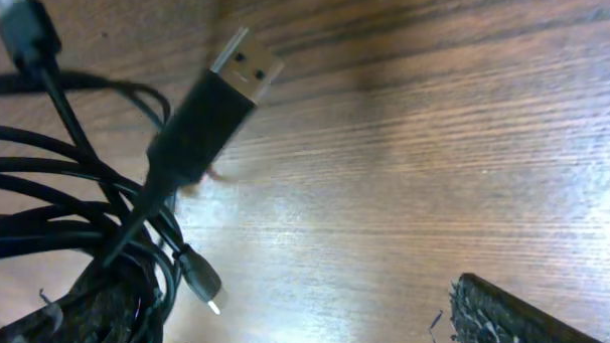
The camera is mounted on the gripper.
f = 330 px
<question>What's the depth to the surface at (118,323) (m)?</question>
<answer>About 0.083 meters</answer>
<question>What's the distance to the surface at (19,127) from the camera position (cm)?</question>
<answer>About 22.6 centimeters</answer>
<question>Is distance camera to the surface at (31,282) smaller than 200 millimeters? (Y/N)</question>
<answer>N</answer>
